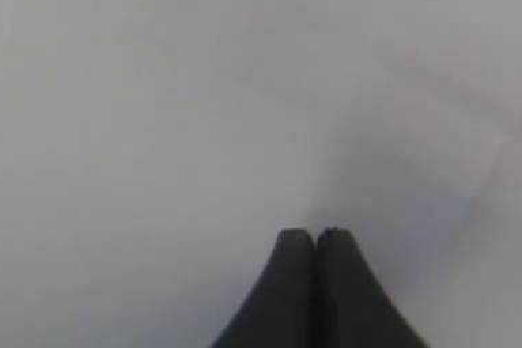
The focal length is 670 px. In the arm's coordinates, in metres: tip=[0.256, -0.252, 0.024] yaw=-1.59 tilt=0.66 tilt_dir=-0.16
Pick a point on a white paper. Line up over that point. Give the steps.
White paper: at (457, 46)
Spot straight below the gripper: (307, 282)
Gap right in the image ≈ 0.033 m
Gap up in the image ≈ 0.050 m
Image right, in the arm's axes = (cos(yaw), sin(yaw)) = (cos(-1.59), sin(-1.59)) = (-0.019, -1.000)
Image up, in the arm's axes = (-sin(yaw), cos(yaw)) = (1.000, -0.019)
Move = gap right * image right + gap up * image up = 0.033 * (-0.019, -1.000) + 0.050 * (1.000, -0.019) = (0.049, -0.034) m
Target = tip + move = (0.256, -0.252) + (0.049, -0.034) = (0.305, -0.286) m
Distance to move = sqrt(0.049^2 + (-0.034)^2) = 0.060 m
Lined up before the move (within 0.02 m)? 0.060 >= 0.02, so no
